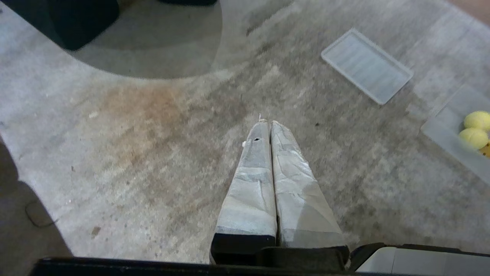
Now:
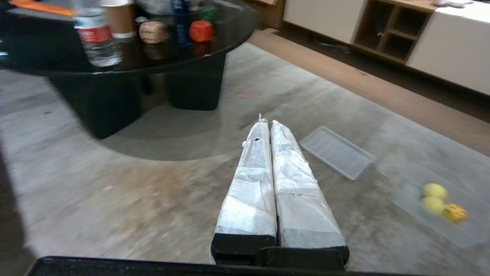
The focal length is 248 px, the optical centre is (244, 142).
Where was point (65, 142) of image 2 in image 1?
[32, 54]
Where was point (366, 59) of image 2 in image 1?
out of view
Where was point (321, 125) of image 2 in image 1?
[351, 28]
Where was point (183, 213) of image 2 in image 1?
[181, 144]
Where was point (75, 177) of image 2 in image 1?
[54, 102]
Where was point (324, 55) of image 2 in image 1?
out of view
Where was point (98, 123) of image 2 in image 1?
[63, 30]
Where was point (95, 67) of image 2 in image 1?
out of view
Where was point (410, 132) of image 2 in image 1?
[467, 37]
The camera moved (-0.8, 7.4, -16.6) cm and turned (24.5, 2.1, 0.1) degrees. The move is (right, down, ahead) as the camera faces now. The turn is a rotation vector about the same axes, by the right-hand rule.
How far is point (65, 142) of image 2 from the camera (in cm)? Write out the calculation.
Match in image 1: (32, 54)
Lens distortion: small
Without the rotation = (32, 54) rotated by (-24.5, -2.1, -0.1) degrees = (28, 163)
Parallax in x = 28 - 65 = -37 px
Pixels from centre = 28 - 244 = -216 px
Depth = (focal length * move right - pixels from centre * move ahead) / parallax = (248 * (-0.8) - (-216) * (-16.6)) / (-37) = (-198.4 - 3585.6) / (-37) = -3784 / (-37) = 102.3 cm
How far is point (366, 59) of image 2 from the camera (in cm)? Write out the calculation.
Match in image 1: out of view, so can't triangulate
Depth: about 176.4 cm
